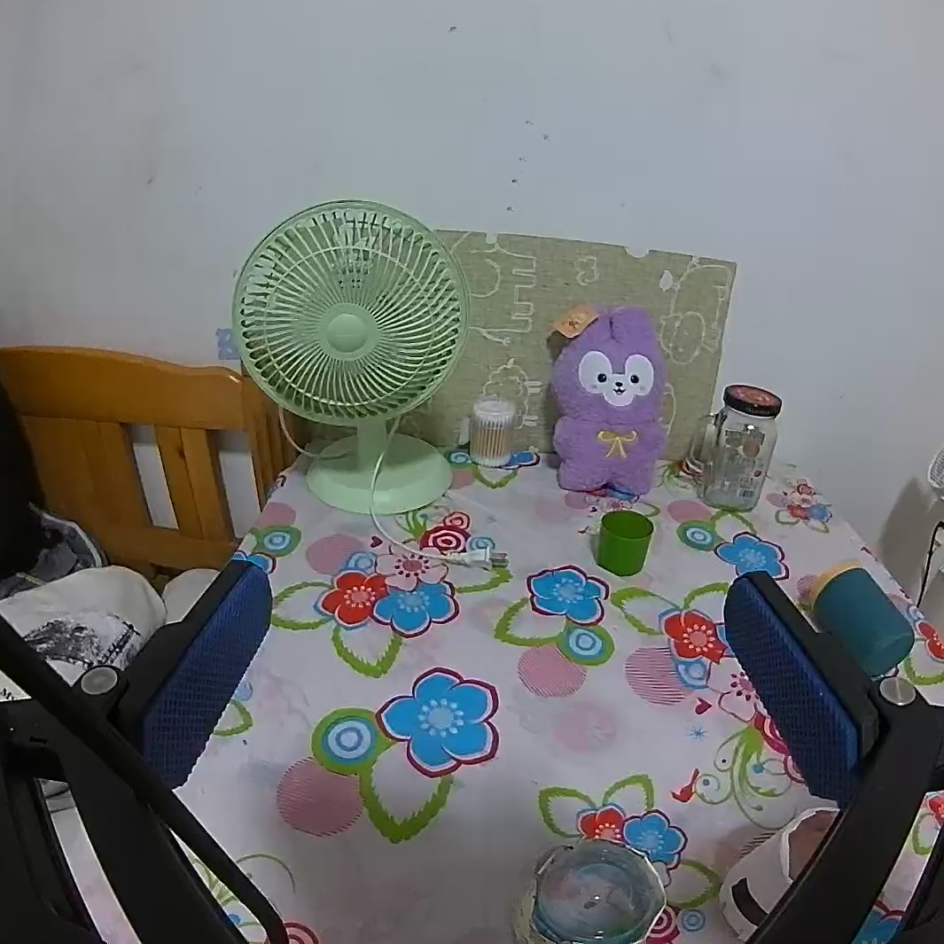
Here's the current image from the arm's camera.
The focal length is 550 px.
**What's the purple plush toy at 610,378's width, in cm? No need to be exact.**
12cm

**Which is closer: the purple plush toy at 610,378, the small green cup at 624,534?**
The small green cup

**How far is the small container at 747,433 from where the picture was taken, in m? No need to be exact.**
0.58m

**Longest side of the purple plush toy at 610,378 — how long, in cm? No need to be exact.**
21cm

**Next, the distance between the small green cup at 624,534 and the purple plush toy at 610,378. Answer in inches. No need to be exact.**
8in

